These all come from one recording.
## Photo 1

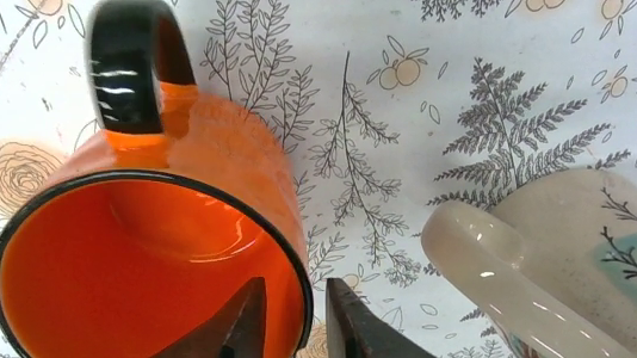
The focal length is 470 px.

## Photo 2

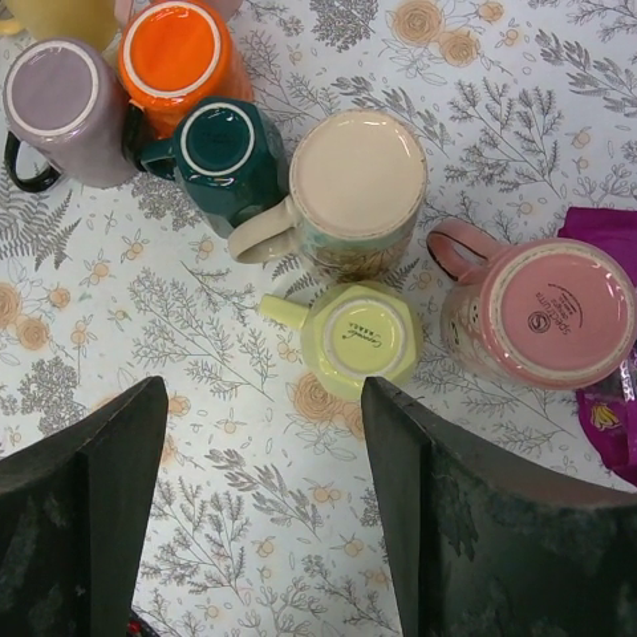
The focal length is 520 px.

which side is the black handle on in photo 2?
Left
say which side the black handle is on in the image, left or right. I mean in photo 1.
Left
